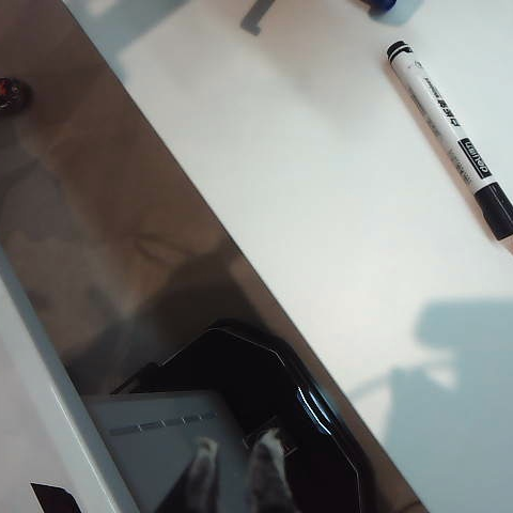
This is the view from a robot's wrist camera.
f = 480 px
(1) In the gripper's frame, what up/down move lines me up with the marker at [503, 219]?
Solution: Down: 4.9 centimetres
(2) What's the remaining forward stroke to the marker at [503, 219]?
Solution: 19.4 centimetres
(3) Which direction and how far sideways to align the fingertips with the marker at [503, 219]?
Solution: Right: 13.4 centimetres
